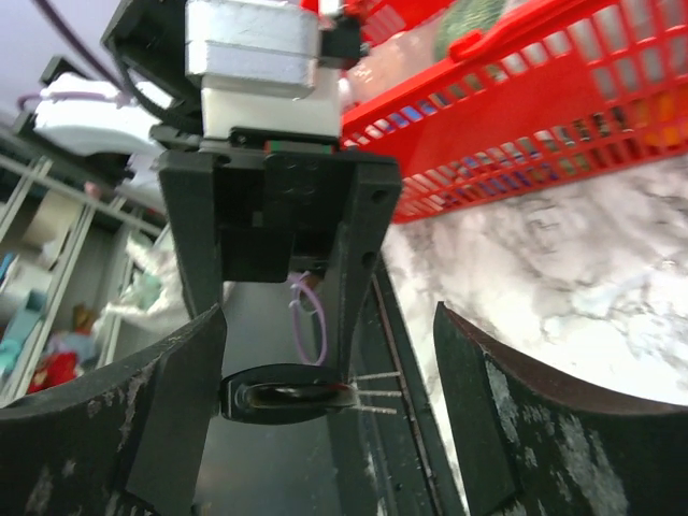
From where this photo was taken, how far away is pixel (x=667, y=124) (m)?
About 0.351 m.

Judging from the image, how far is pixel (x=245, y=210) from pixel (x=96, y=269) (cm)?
My estimate is 277.9 cm.

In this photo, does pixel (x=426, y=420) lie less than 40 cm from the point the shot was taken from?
no

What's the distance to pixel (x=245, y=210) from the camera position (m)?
It's 0.208 m away.

